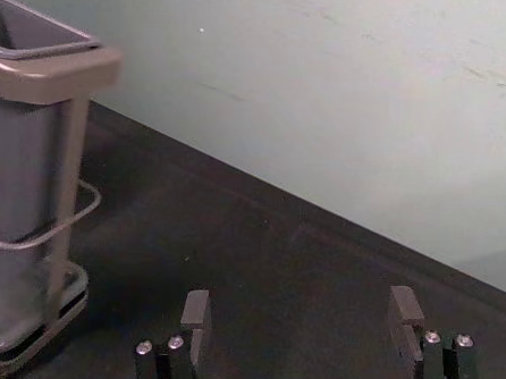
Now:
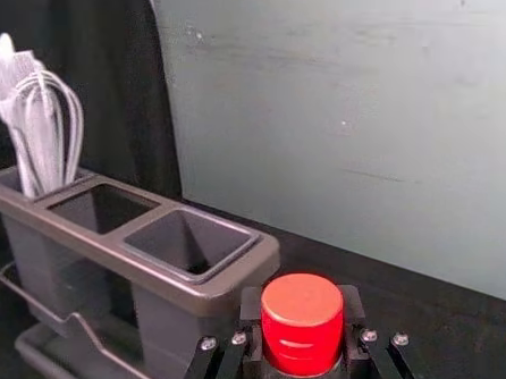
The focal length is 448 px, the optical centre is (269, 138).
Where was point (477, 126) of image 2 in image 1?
[326, 62]
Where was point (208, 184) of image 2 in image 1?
hidden
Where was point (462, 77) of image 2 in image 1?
[325, 11]
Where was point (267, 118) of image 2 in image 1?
[118, 5]
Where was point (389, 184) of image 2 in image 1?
[232, 103]
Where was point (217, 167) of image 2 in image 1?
hidden
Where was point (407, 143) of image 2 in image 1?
[259, 65]
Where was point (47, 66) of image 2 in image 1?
out of view
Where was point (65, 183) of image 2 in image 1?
out of view
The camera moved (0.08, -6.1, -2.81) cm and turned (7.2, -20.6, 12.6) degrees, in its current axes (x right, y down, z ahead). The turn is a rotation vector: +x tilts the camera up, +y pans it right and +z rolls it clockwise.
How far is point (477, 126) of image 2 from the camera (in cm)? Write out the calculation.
In image 1: (326, 62)
Lens distortion: small
With the camera's turn undone = (326, 62) rotated by (-7.2, 20.6, -12.6) degrees = (487, 83)
Parallax in y = 83 - 126 = -43 px
Pixels from centre = 83 - 138 = -55 px
Depth = (focal length * move down - pixels from centre * move ahead) / parallax = (448 * (-6.1) - (-55) * (-2.81)) / (-43) = (-2732.8 - 154.55) / (-43) = -2887.35 / (-43) = 67.1 cm
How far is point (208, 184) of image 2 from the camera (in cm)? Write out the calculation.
In image 1: hidden, so can't triangulate
Depth: about 105.4 cm
